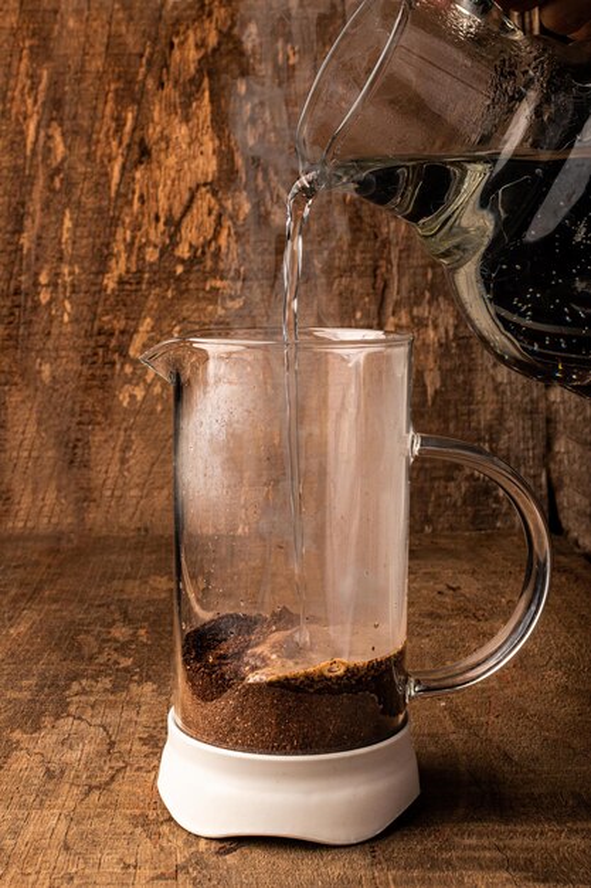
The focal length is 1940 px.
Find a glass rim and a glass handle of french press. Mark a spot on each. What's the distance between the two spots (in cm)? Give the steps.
Glass rim: pixel (277, 338), depth ≈ 76.5 cm
Glass handle of french press: pixel (532, 576), depth ≈ 76.3 cm
Offset in the image plane ≈ 13.7 cm
Depth offset = 76.5 − 76.3 = 0.2 cm
Total distance = √(offset in the image plane² + depth offset²) = √(13.7² + 0.2²) = 13.7 cm
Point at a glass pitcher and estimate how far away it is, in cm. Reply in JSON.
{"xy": [313, 593], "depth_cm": 77.0}
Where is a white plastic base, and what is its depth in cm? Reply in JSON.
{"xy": [288, 789], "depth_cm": 73.0}
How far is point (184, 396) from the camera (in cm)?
76.7
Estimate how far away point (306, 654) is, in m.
0.76
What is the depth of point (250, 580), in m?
0.78
